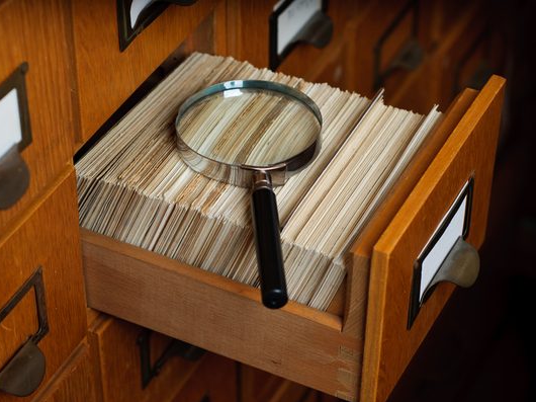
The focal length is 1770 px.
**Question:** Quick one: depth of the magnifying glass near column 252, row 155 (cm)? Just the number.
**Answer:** 102.8

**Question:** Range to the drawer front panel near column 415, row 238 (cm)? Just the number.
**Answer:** 97.1

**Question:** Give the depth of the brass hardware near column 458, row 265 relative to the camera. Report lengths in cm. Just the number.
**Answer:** 104.5

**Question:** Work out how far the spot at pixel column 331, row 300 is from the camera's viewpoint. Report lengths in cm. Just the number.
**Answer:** 98.9

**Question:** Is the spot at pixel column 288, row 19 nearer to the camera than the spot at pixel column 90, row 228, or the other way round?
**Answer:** spot at pixel column 90, row 228

